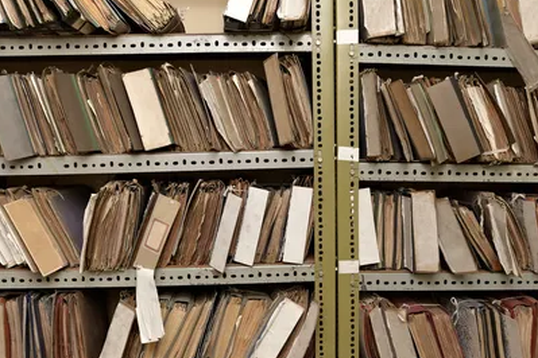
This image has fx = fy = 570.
If you measured the paper tab sticking out seen at [148, 307] with a tape, what would you get along its longest side? Tell me briefly. The longest measurement of the paper tab sticking out seen at [148, 307] is around 0.7ft.
I need the width of the paper tab sticking out seen at [148, 307]. Tell me briefly. The physical width of the paper tab sticking out seen at [148, 307] comes out to 0.2ft.
